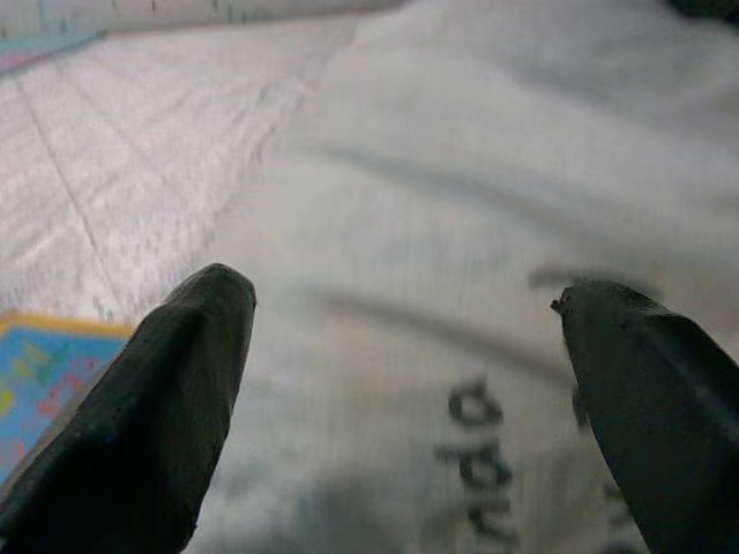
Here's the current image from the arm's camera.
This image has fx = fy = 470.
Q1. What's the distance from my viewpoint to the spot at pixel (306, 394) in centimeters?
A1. Around 15.5 centimetres.

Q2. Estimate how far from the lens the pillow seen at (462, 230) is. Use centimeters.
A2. Around 15.3 centimetres.

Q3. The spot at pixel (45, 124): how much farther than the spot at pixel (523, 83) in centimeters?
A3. Around 58.0 centimetres.

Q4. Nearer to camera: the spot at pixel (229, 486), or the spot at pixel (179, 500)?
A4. The spot at pixel (179, 500).

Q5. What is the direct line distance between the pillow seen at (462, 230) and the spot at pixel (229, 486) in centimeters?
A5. Around 11.9 centimetres.

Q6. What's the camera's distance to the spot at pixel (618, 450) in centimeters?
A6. Around 8.0 centimetres.

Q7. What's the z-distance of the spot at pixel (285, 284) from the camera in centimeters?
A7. Around 17.4 centimetres.

